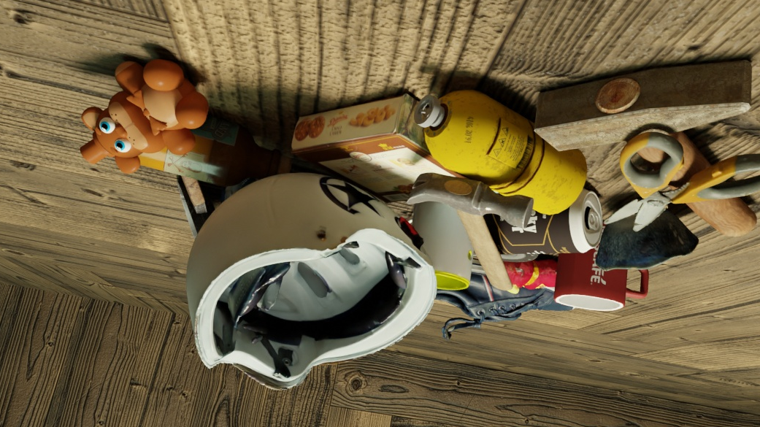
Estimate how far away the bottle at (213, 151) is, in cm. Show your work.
Edges: (139, 157), (289, 170)
True span across the line of sight ≈ 15.7 cm
Apparent span = √((289 - 139)² + (170 - 157)²) = 151 px
Focal length ≈ 670 px
Distance = focal length · true span / apparent span = 670 · 15.7 / 151 = 69.7 cm
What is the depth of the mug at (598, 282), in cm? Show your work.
Edges: (556, 276), (648, 286)
True span across the line of sight ≈ 11.8 cm
Apparent span = √((648 - 556)² + (286 - 276)²) = 93 px
Distance = focal length · true span / apparent span = 670 · 11.8 / 93 = 85.0 cm
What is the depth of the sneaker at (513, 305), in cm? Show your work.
Edges: (443, 337), (569, 306)
True span across the line of sight ≈ 22.0 cm
Apparent span = √((569 - 443)² + (337 - 306)²) = 130 px
Distance = focal length · true span / apparent span = 670 · 22.0 / 130 = 113.4 cm
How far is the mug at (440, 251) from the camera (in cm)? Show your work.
Edges: (428, 201), (463, 289)
True span across the line of sight ≈ 11.5 cm
Apparent span = √((463 - 428)² + (289 - 201)²) = 95 px
Distance = focal length · true span / apparent span = 670 · 11.5 / 95 = 81.1 cm
